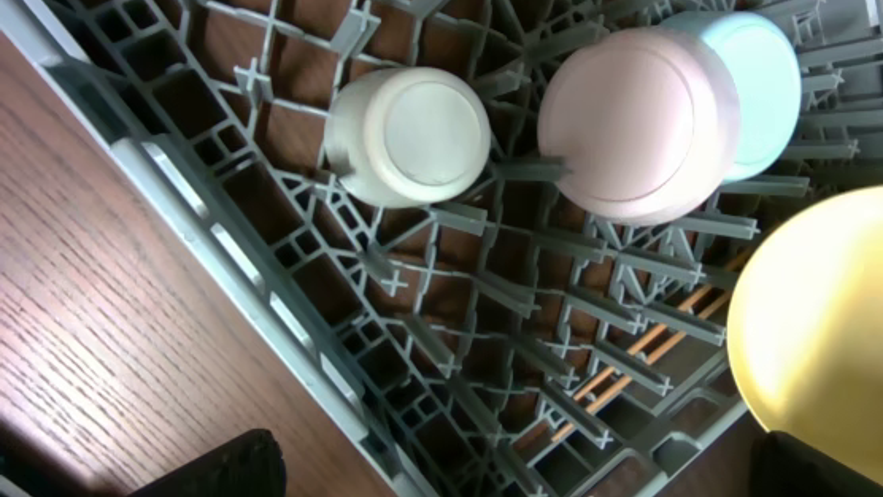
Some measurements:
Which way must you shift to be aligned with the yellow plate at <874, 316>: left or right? Right.
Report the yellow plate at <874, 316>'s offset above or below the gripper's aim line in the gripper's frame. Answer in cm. Down: 9.0 centimetres.
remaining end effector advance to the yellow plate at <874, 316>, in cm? 20.9 centimetres.
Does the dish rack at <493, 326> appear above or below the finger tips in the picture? Above.
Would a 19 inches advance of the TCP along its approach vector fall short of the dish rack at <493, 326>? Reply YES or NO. NO.
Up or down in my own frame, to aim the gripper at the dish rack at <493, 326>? Down.
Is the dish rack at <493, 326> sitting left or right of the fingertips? Left.
